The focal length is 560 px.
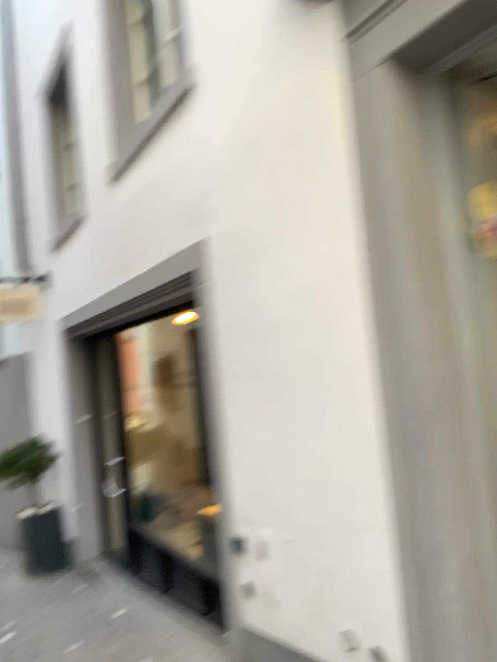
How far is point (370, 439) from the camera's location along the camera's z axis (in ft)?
6.17

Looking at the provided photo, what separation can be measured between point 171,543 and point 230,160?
3213 mm

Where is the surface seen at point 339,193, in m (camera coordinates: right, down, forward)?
(0.32, -0.45, 1.94)

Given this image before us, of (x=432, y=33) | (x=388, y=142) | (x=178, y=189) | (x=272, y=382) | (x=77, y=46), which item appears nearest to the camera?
(x=432, y=33)

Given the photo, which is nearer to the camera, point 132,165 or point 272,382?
point 272,382

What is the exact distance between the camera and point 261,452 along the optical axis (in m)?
2.44

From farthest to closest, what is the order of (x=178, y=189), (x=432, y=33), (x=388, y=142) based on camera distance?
(x=178, y=189)
(x=388, y=142)
(x=432, y=33)

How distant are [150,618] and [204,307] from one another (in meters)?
2.65

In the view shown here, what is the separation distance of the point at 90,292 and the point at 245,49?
266 cm

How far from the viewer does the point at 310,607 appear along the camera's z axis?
7.18ft

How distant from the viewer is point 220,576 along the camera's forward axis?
2.85 metres

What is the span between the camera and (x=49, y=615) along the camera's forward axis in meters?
4.48

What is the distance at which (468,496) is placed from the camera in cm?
180

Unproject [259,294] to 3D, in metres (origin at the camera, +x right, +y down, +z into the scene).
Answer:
(0.05, -0.12, 2.39)

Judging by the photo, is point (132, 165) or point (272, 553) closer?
point (272, 553)

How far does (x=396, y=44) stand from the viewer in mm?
1722

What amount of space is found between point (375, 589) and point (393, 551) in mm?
181

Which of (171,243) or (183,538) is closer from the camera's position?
(171,243)

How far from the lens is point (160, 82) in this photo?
3406 millimetres

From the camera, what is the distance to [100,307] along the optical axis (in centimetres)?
439

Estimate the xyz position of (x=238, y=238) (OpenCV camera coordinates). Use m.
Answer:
(-0.04, -0.39, 2.50)

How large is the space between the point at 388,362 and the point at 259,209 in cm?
91

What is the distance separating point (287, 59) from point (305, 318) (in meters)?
0.99
